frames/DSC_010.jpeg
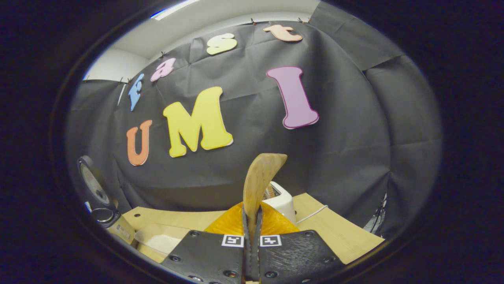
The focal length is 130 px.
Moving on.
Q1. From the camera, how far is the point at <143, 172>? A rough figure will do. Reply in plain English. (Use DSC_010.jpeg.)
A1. Along the camera's viewing axis, the point at <143, 172> is 60 cm out.

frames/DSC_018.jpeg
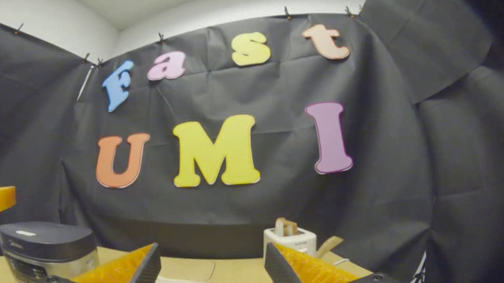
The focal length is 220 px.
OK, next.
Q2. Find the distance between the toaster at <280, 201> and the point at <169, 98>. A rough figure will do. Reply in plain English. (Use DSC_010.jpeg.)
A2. The distance of the toaster at <280, 201> from the point at <169, 98> is about 77 cm.

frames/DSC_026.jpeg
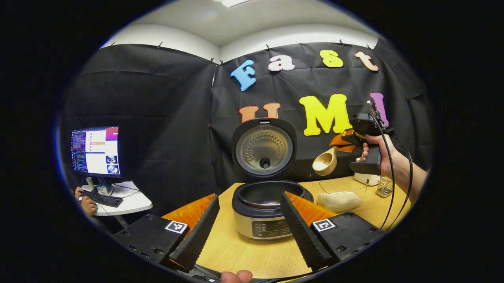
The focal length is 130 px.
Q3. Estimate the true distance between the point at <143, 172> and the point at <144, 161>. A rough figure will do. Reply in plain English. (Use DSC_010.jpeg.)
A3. The segment joining the point at <143, 172> and the point at <144, 161> has a length of 8 cm.

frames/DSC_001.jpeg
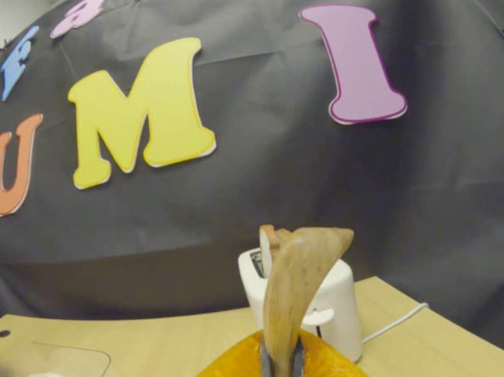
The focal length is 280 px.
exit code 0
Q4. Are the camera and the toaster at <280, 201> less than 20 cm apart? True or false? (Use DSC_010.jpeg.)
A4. False.

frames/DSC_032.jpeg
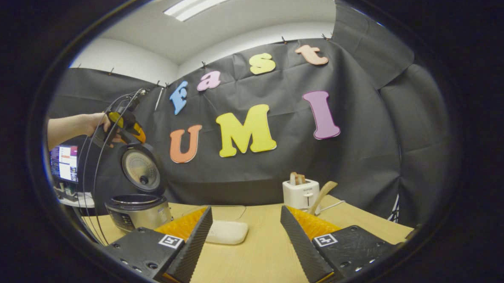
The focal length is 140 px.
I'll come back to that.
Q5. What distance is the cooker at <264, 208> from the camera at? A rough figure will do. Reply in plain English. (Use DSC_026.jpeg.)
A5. The camera depth at the cooker at <264, 208> is 24 cm.

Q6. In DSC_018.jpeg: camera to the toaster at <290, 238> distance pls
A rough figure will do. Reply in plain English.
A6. The range from the camera to the toaster at <290, 238> is 54 cm.

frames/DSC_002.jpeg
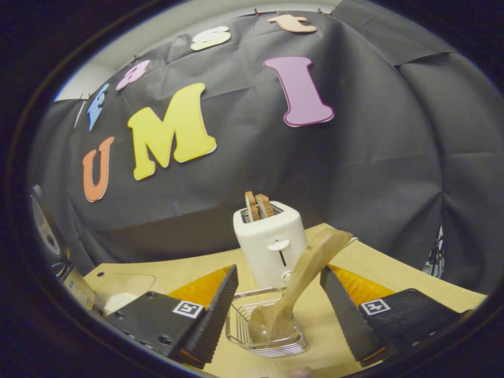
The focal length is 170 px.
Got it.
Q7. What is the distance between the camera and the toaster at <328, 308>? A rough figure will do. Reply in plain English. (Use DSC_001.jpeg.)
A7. The toaster at <328, 308> sits 24 cm from the camera.

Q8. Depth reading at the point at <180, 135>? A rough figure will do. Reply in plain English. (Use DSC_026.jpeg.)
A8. The point at <180, 135> lies at roughly 81 cm from the camera.

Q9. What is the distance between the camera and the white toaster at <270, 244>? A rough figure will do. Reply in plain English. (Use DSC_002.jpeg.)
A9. From where the picture was taken, the white toaster at <270, 244> is about 25 cm away.

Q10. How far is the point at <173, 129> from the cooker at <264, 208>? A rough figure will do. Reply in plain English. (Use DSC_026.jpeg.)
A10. The actual distance between the point at <173, 129> and the cooker at <264, 208> is close to 84 cm.

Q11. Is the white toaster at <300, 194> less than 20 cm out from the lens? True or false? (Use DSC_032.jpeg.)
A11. False.

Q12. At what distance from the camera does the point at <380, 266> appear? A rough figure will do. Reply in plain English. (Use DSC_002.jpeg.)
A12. The depth of the point at <380, 266> is 22 cm.

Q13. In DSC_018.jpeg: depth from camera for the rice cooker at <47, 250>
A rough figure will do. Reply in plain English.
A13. Seen from the camera, the rice cooker at <47, 250> lies at a depth of 21 cm.

